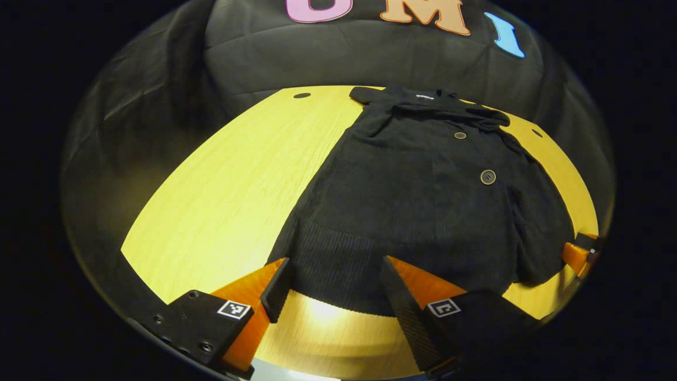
Estimate depth: the point at (210, 241).
a) 15.4 cm
b) 30.4 cm
c) 60.1 cm
d) 118.8 cm
Answer: a)
The point at (406, 230) vs the point at (287, 202), which is nearer the lens?
a) the point at (287, 202)
b) the point at (406, 230)
Answer: b)
camera to the point at (317, 171) distance pls
a) 6.2 cm
b) 9.3 cm
c) 14.1 cm
d) 21.2 cm
Answer: d)
The point at (460, 188) or the point at (481, 140): which one is nearer the camera?
a) the point at (460, 188)
b) the point at (481, 140)
Answer: a)
does the point at (303, 183) sit further than 33 cm away from the lens
a) No
b) Yes
Answer: a)
Could you work out the distance between the point at (460, 188) and the point at (210, 241)?
a) 52.4 cm
b) 7.6 cm
c) 27.6 cm
d) 14.5 cm
Answer: c)
